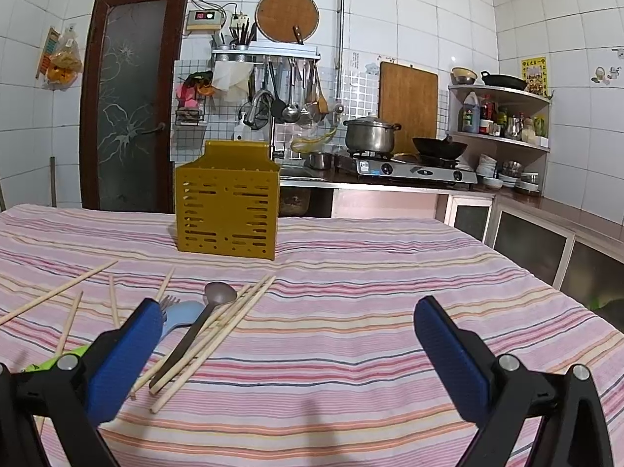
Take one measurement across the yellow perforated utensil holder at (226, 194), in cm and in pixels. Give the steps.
Physical span ≈ 15.4 cm
Edges: (174, 196), (278, 201)
Span in pixels = sqrt((278 - 174)^2 + (201 - 196)^2) = 104 px
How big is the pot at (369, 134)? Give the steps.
Physical span ≈ 23.3 cm
Edges: (346, 132), (394, 136)
Span in pixels = sqrt((394 - 346)^2 + (136 - 132)^2) = 48 px
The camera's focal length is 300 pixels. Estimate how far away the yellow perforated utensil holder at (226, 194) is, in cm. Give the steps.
Depth = focal length * physical span / span in pixels = 300 * 15.4 / 104 = 44.4 cm
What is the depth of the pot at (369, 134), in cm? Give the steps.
Depth = focal length * physical span / span in pixels = 300 * 23.3 / 48 = 145.6 cm
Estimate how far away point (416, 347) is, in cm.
24.5
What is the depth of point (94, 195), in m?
1.662
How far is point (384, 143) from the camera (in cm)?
135.9
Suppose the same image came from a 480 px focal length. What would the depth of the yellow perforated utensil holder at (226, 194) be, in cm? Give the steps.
Depth = focal length * physical span / span in pixels = 480 * 15.4 / 104 = 71.1 cm
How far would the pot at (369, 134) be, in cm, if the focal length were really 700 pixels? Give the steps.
Depth = focal length * physical span / span in pixels = 700 * 23.3 / 48 = 339.8 cm
